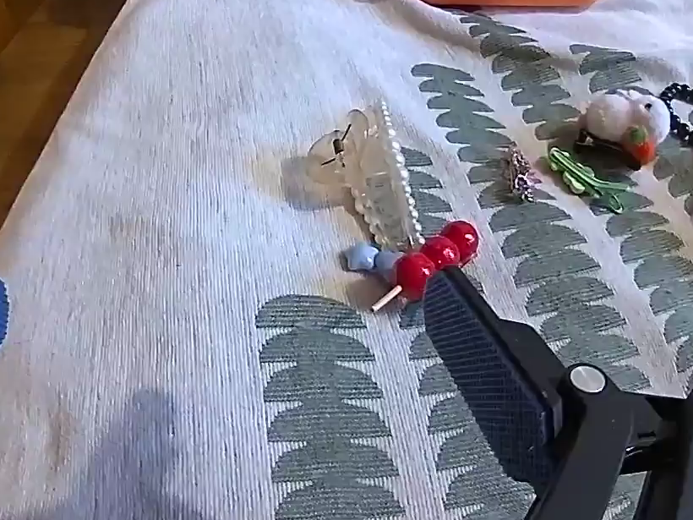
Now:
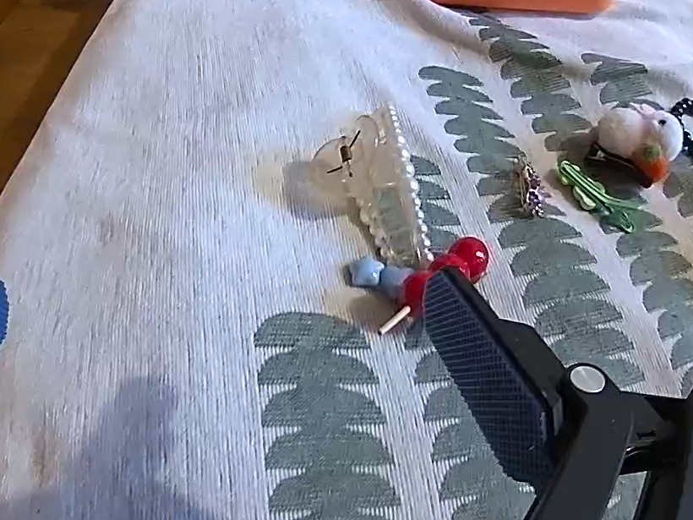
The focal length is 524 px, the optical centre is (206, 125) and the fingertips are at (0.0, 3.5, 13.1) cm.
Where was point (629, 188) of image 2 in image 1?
[618, 172]
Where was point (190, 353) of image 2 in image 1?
[196, 335]
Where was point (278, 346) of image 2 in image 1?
[278, 327]
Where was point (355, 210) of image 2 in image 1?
[350, 200]
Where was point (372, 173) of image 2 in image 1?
[363, 164]
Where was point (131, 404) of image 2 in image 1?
[140, 384]
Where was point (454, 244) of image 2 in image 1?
[445, 228]
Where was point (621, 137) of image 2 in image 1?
[609, 122]
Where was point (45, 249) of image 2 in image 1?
[58, 246]
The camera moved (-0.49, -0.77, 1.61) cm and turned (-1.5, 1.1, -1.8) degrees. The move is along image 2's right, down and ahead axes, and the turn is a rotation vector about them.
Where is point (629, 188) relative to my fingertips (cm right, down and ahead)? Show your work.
In image 1: (618, 172)
Lens distortion: too large to triangulate
Depth ≈ 22.2 cm
Right of the camera ≈ 23.8 cm
Down from the camera ≈ 3.6 cm
Offset = (right, down, depth) - fingertips = (23.8, 3.6, 22.2) - (0.0, 3.5, 13.1) = (23.8, 0.1, 9.1) cm
Would the fingertips close on that exact spot? no
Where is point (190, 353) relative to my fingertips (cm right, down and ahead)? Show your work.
In image 1: (196, 335)
Lens distortion: too large to triangulate
Depth ≈ 19.2 cm
Right of the camera ≈ -0.6 cm
Down from the camera ≈ 9.0 cm
Offset = (right, down, depth) - fingertips = (-0.6, 9.0, 19.2) - (0.0, 3.5, 13.1) = (-0.6, 5.5, 6.1) cm
Would the fingertips close on that exact spot? no
